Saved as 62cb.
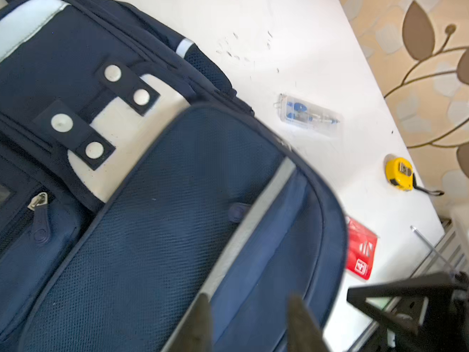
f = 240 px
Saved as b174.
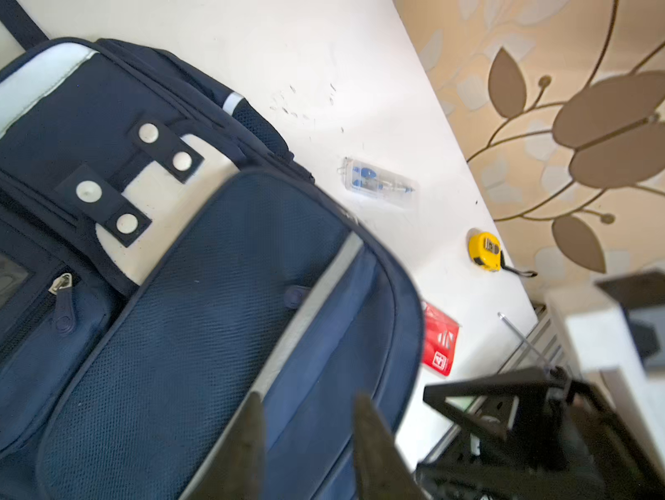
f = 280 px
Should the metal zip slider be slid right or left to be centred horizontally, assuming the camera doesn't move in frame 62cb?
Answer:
right
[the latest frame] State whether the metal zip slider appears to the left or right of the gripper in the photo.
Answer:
left
